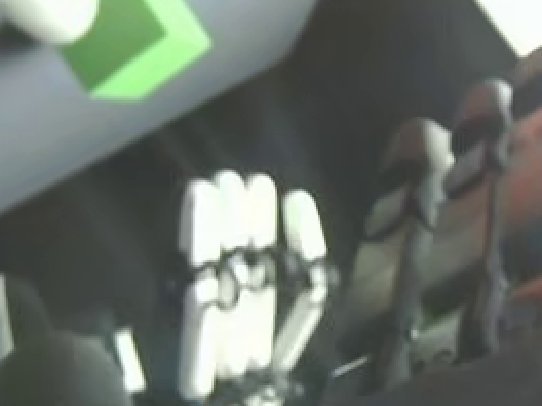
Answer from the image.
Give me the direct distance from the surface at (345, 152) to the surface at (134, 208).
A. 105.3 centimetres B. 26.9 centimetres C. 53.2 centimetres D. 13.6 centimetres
B.
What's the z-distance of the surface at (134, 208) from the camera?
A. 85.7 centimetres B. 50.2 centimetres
A.
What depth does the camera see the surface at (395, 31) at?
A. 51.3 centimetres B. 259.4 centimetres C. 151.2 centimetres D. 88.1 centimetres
D.
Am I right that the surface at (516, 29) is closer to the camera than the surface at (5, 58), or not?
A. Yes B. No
B.
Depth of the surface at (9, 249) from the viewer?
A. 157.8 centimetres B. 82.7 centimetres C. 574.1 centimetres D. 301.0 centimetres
B.
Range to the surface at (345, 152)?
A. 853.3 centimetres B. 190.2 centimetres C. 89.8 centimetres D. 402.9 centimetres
C.
